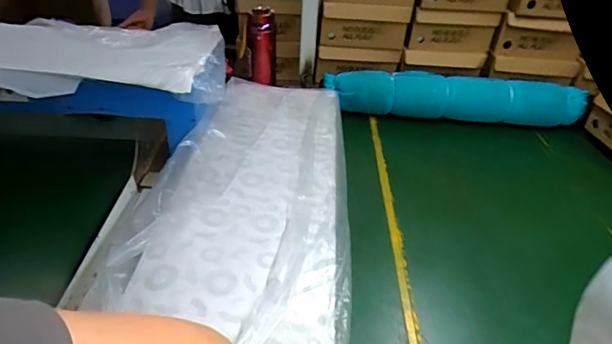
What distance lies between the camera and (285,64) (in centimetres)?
125.2

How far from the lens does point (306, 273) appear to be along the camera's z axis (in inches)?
25.27

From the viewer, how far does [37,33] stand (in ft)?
3.481

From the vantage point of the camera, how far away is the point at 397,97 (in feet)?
3.906

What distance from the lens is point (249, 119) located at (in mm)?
1031

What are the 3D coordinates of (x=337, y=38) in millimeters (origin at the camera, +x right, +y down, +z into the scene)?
(89, -382, 1219)

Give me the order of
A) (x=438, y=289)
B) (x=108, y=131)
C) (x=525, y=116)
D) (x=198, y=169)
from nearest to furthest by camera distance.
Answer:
(x=438, y=289) < (x=198, y=169) < (x=108, y=131) < (x=525, y=116)

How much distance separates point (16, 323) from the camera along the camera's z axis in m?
0.198

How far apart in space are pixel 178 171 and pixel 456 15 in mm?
905

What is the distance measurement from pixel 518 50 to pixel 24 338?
4.525ft

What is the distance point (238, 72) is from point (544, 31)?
35.05 inches

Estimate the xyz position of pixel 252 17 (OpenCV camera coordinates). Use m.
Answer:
(-0.136, -0.396, 1.091)

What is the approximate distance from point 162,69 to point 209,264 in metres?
0.437

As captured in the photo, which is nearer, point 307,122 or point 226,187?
point 226,187

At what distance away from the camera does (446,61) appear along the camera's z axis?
1.272 meters

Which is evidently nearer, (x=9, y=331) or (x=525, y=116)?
(x=9, y=331)

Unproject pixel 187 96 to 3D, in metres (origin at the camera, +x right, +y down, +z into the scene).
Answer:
(-0.242, -0.154, 0.873)

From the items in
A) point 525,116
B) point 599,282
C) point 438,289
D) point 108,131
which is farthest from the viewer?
point 525,116

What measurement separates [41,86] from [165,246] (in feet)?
1.497

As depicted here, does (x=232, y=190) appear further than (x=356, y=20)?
No

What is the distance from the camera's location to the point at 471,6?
1202mm

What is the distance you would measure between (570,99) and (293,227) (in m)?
0.931

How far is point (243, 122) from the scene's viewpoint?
1.019 metres
